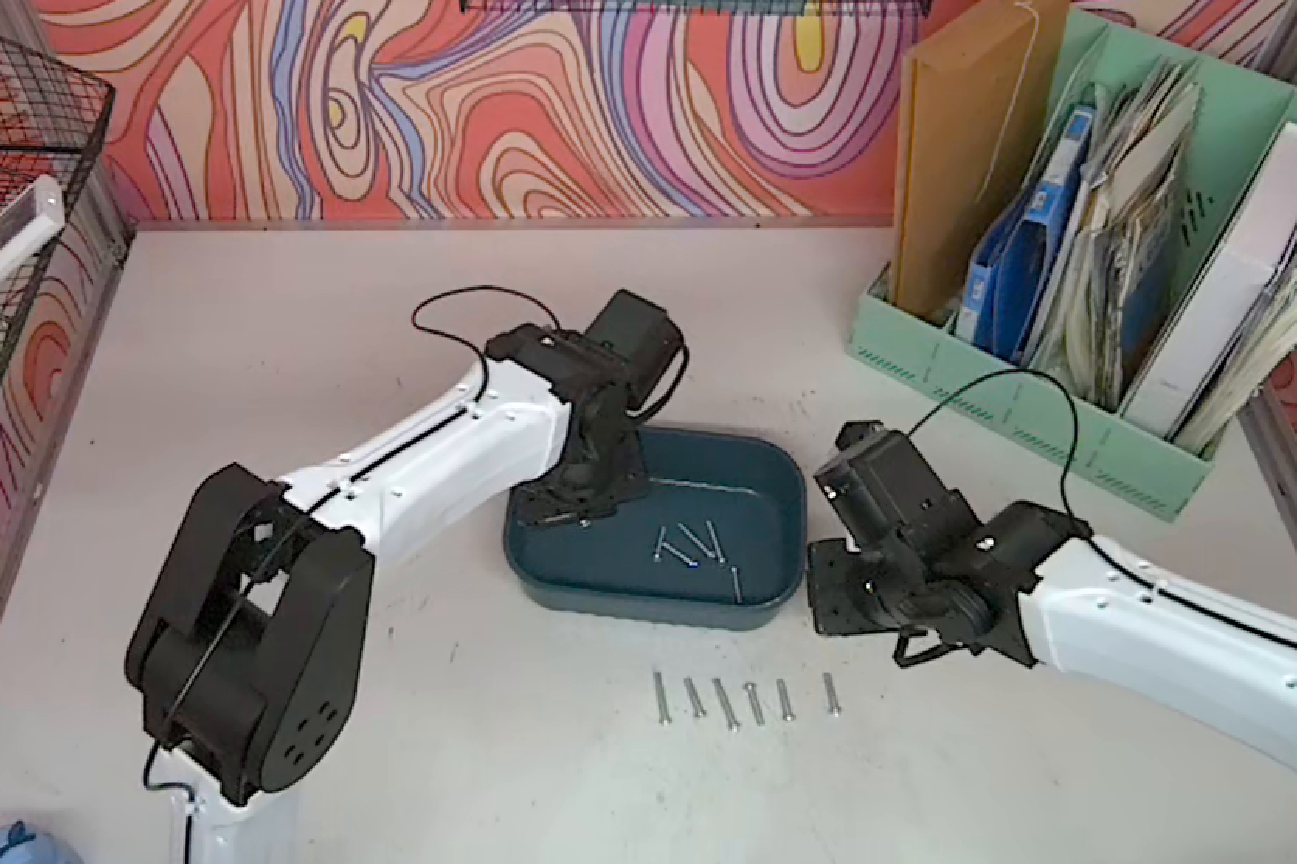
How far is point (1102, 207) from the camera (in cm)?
91.5
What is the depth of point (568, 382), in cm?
67.1
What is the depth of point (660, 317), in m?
0.76
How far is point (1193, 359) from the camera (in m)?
0.91
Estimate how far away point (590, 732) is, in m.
0.89
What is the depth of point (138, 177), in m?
1.22
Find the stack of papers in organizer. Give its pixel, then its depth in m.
(1139, 120), 0.951 m
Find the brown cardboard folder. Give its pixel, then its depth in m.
(968, 95), 0.890 m
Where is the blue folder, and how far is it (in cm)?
(1007, 284), 99.6 cm
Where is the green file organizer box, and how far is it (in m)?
(1124, 252), 0.912 m
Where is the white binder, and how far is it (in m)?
(1282, 207), 0.873 m
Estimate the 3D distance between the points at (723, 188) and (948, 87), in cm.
37.1
